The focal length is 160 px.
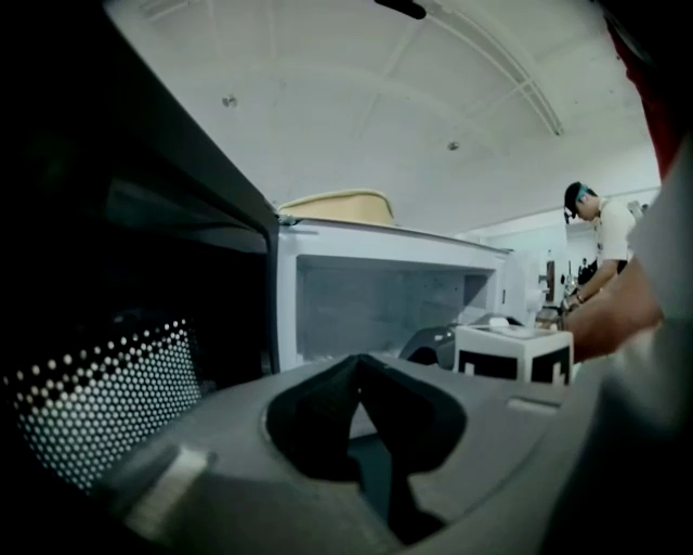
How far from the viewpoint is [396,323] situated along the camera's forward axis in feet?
1.473

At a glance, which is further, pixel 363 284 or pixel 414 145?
pixel 414 145

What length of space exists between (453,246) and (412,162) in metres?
3.774

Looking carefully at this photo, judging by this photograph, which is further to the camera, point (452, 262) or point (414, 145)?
point (414, 145)

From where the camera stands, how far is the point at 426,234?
16.6 cm

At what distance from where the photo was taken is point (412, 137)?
2.357 meters

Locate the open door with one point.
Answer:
[97, 400]

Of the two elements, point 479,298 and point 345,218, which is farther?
point 479,298

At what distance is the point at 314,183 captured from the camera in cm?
378.6

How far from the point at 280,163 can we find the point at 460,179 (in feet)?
12.845

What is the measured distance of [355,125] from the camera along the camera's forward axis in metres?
2.273

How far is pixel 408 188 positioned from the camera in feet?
12.071

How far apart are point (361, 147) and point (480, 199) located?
9.881ft

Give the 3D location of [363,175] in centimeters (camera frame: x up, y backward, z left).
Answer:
(236.2, -351.4, -27.5)

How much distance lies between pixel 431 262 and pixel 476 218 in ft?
16.131

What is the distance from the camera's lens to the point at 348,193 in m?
0.174

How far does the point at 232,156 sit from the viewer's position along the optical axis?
2.405 m

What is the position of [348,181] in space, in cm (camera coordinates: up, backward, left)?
(233.2, -376.0, 8.8)
